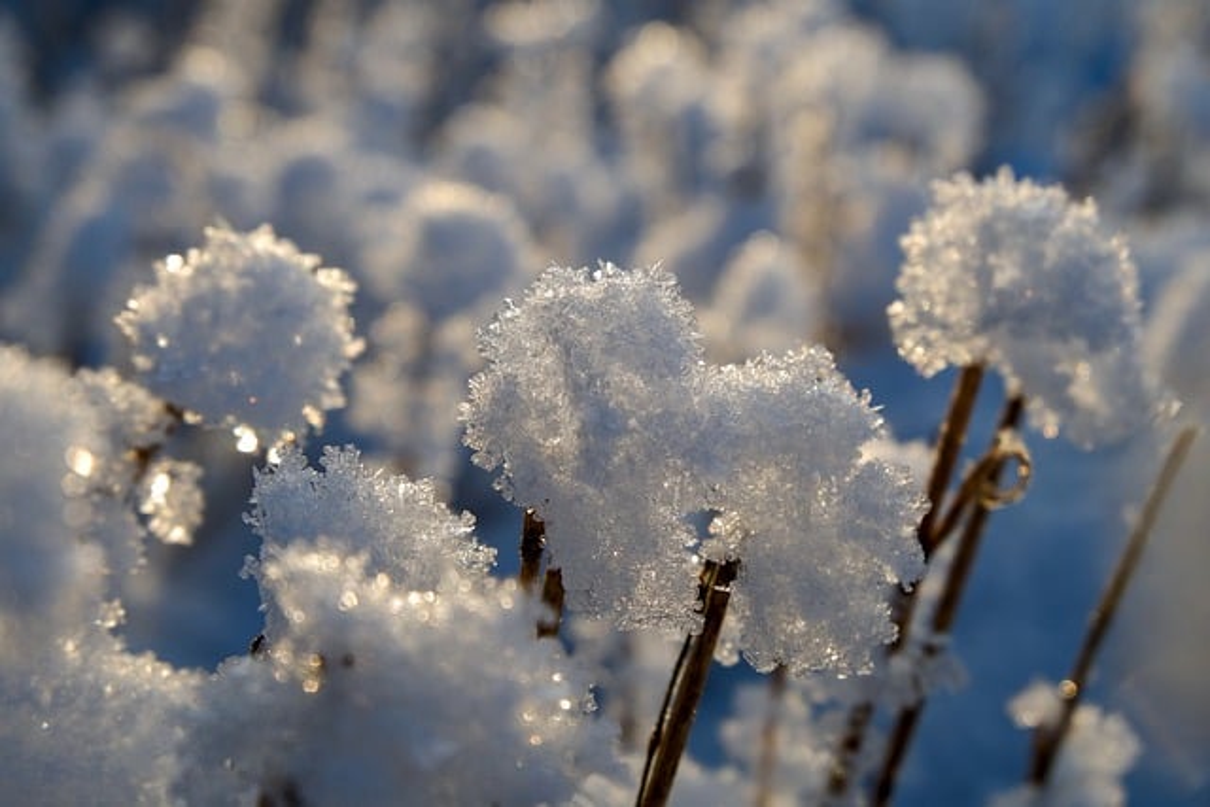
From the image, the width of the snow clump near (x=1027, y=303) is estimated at 3 centimetres.
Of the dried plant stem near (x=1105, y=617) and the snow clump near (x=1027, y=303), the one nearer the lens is the snow clump.
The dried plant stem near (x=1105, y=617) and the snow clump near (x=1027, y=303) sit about 6 centimetres from each other.
